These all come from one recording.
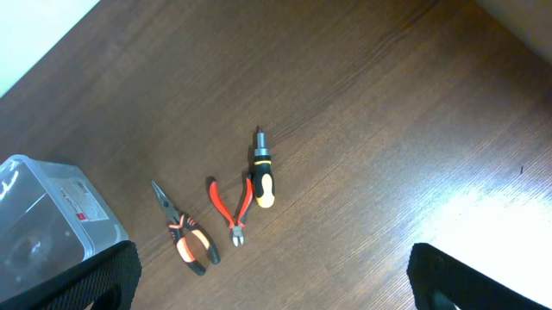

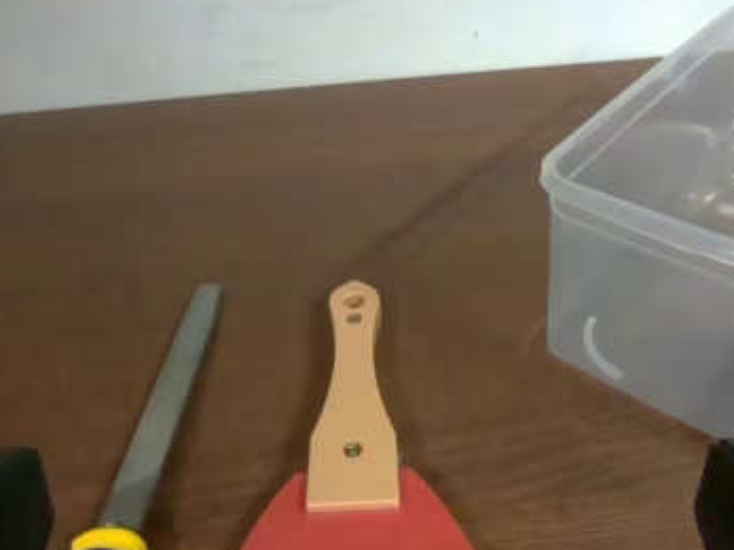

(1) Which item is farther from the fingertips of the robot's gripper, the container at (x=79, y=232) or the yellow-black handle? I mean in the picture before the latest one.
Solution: the container
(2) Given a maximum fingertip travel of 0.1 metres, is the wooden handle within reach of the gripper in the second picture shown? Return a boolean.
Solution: false
